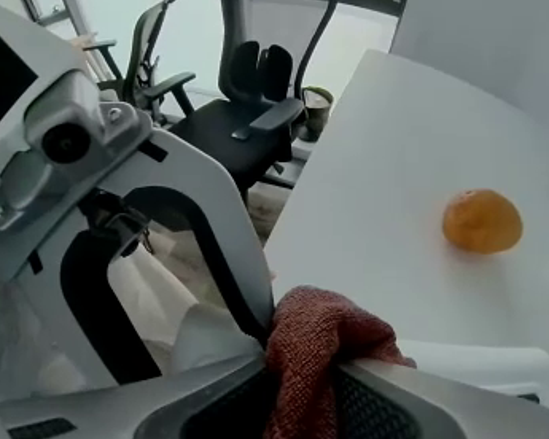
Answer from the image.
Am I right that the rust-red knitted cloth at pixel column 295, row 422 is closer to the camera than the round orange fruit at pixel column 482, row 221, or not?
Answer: yes
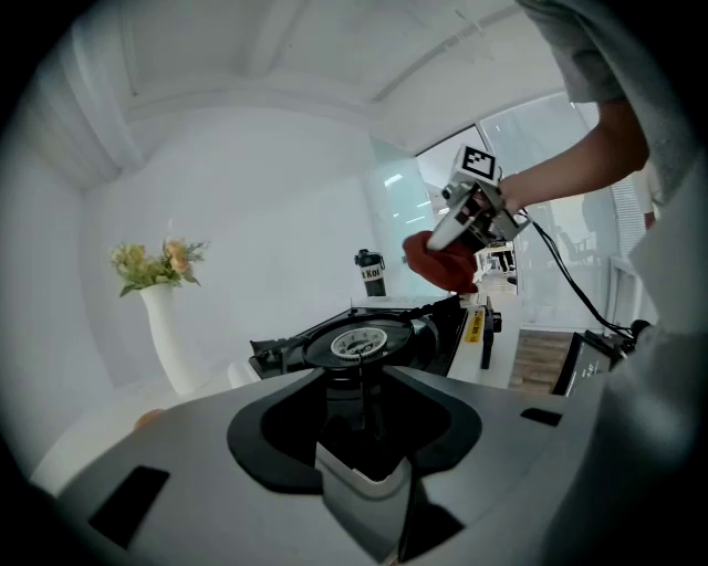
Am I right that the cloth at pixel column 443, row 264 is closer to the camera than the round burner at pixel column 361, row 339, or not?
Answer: no
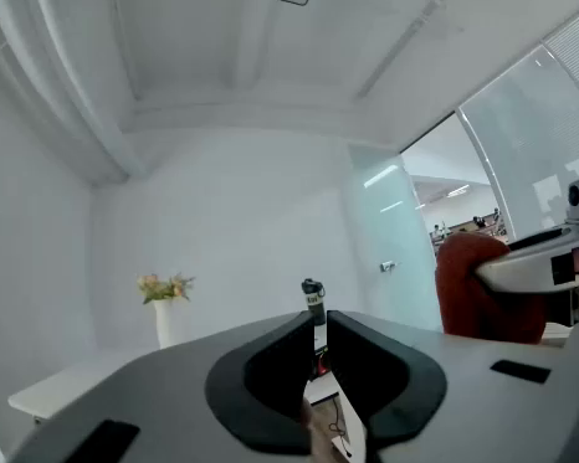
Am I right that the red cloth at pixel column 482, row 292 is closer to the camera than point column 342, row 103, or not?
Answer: yes
